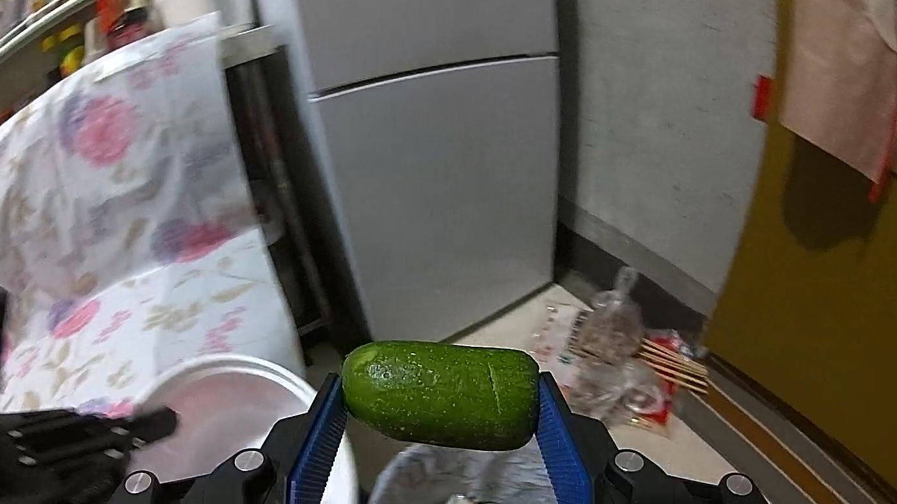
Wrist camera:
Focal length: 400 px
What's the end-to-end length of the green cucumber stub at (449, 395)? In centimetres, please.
Roughly 5.7 centimetres.

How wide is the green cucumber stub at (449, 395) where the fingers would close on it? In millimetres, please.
It measures about 30 millimetres.

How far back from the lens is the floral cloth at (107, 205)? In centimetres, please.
Around 44.1 centimetres.

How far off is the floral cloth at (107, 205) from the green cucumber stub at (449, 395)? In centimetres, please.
Approximately 61.9 centimetres.

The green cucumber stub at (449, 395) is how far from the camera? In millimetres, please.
The camera is 108 millimetres from the green cucumber stub at (449, 395).

